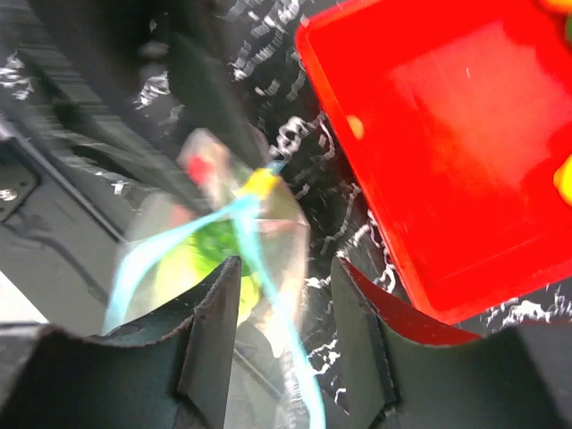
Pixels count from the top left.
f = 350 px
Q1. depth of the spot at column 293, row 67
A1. about 15.3 inches

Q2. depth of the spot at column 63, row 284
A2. about 15.6 inches

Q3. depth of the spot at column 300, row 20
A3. about 15.4 inches

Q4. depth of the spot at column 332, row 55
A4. about 14.0 inches

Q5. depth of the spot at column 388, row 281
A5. about 14.5 inches

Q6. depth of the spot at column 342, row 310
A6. about 4.8 inches

